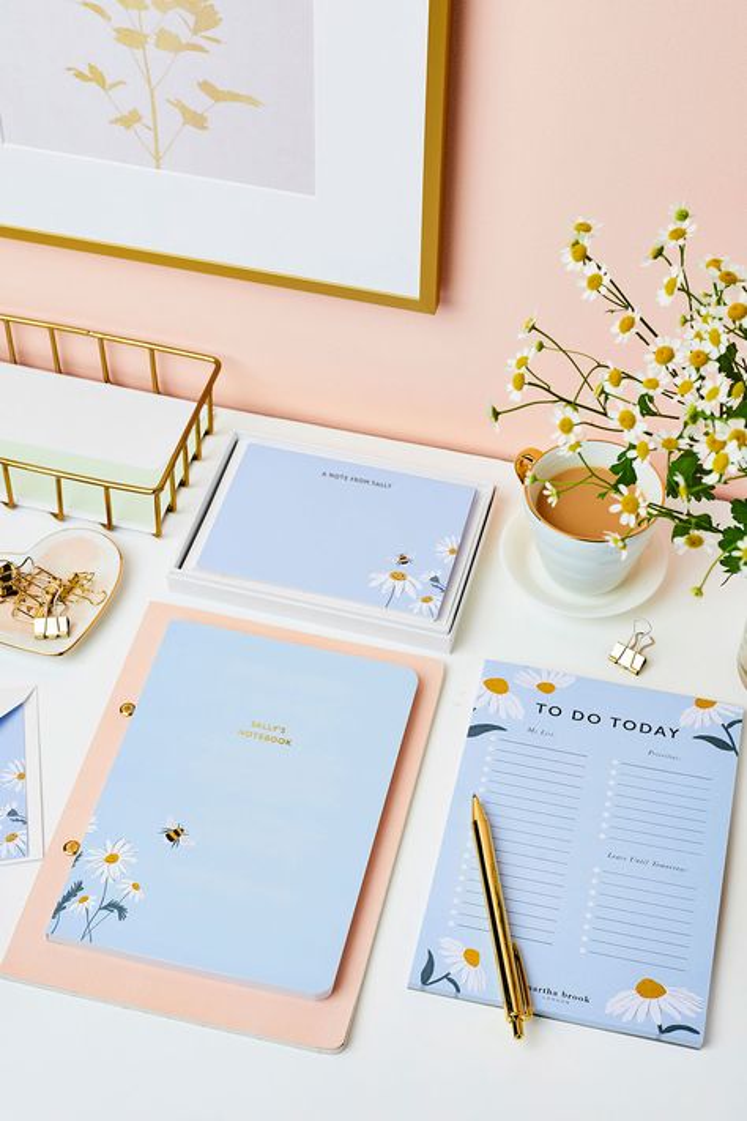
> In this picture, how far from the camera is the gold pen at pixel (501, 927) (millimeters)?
~1121 mm
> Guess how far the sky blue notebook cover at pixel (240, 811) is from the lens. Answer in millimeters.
~1167 mm
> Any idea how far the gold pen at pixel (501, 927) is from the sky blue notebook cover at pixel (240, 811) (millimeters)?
~163 mm
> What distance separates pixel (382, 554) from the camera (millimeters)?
~1259 mm
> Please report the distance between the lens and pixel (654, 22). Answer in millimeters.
~1100 mm
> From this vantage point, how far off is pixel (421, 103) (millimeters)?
~1145 mm
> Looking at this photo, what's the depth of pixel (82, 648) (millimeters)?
~1248 mm
